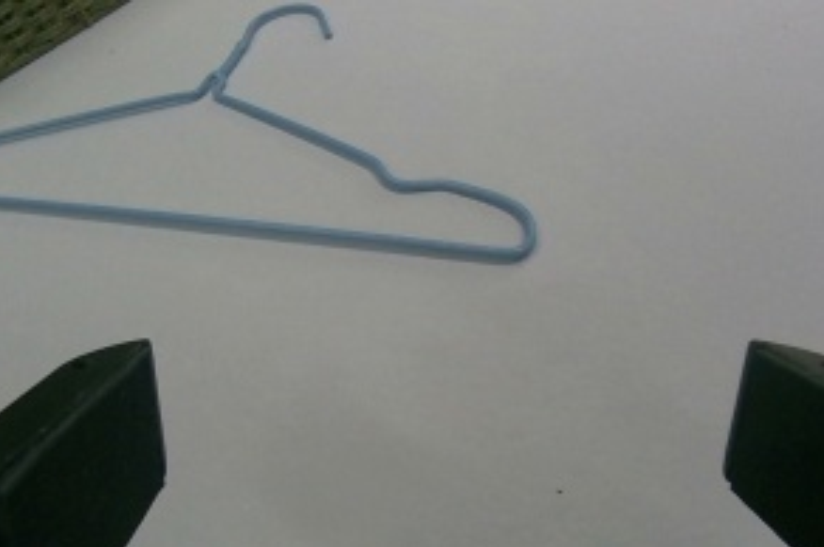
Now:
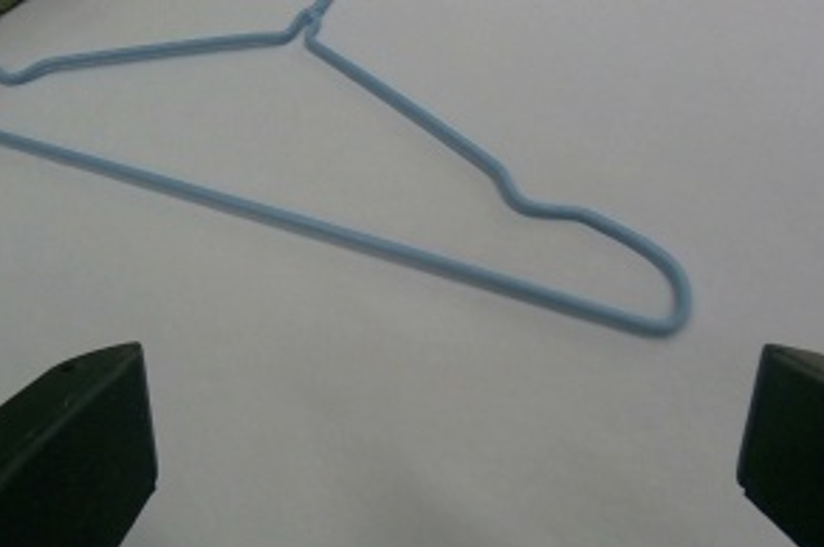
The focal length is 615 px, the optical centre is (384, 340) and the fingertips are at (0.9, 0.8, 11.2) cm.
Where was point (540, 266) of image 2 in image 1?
[413, 226]
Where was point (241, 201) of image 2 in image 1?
[159, 214]
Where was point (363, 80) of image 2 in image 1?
[263, 116]
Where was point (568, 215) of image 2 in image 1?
[434, 187]
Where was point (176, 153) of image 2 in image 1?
[103, 189]
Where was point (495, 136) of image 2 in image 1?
[371, 140]
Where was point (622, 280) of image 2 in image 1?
[480, 226]
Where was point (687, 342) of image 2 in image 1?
[536, 263]
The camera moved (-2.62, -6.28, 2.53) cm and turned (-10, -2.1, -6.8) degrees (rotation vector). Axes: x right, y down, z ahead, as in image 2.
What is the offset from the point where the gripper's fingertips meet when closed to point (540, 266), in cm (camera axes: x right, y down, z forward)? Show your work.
In image 1: (413, 226)
Lens distortion: small
Without the rotation = (413, 226) rotated by (10, 2.1, 6.8) degrees = (458, 116)
Parallax in y = 116 − 266 = -150 px
Pixels from centre = 116 − 340 = -224 px
Depth = (focal length × move down − pixels from centre × move ahead) ÷ parallax = (615 × (-6.28) − (-224) × 2.53) ÷ (-150) = (-3862.2 − (-566.72)) ÷ (-150) = -3295.48 ÷ (-150) = 22.0 cm
Right of the camera = (x − centre x) × depth ÷ focal length = (540 − 384) × 22.0 ÷ 615 = 5.6 cm
Down from the camera = (y − centre y) × depth ÷ focal length = (266 − 340) × 22.0 ÷ 615 = -2.6 cm
From the fingertips = (right, down, depth) − fingertips = (5.6, -2.6, 22.0) − (0.9, 0.8, 11.2) = (4.7, -3.4, 10.8) cm
Would closing now pinch that exact spot? no
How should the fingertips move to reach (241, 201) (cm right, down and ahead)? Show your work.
In image 1: (159, 214)
Lens distortion: small
Without the rotation = (159, 214) rotated by (10, 2.1, 6.8) degrees = (196, 73)
Parallax in y = 73 − 201 = -128 px
Pixels from centre = 73 − 340 = -267 px
Depth = (focal length × move down − pixels from centre × move ahead) ÷ parallax = (615 × (-6.28) − (-267) × 2.53) ÷ (-128) = (-3862.2 − (-675.51)) ÷ (-128) = -3186.69 ÷ (-128) = 24.9 cm
Right of the camera = (x − centre x) × depth ÷ focal length = (241 − 384) × 24.9 ÷ 615 = -5.8 cm
Down from the camera = (y − centre y) × depth ÷ focal length = (201 − 340) × 24.9 ÷ 615 = -5.6 cm
From the fingertips = (right, down, depth) − fingertips = (-5.8, -5.6, 24.9) − (0.9, 0.8, 11.2) = (-6.7, -6.4, 13.7) cm
Would closing now pinch that exact spot? no
